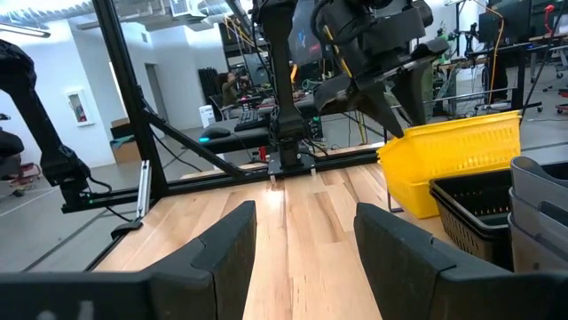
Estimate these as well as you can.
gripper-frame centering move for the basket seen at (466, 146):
right by 9 in, down by 2 in
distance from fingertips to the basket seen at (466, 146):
14 in
